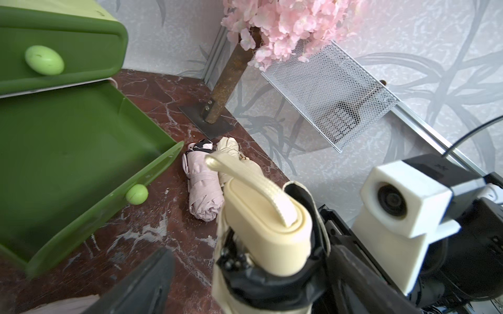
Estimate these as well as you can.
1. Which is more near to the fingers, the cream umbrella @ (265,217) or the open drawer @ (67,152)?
The cream umbrella is closer.
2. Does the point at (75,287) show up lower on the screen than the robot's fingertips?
Yep.
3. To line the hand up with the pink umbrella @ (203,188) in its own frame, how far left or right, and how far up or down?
Move 9.4 cm left and 12.3 cm down.
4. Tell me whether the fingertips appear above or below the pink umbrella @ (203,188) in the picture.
The fingertips appear below the pink umbrella @ (203,188) in the picture.
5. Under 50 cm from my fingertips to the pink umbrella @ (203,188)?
Yep.
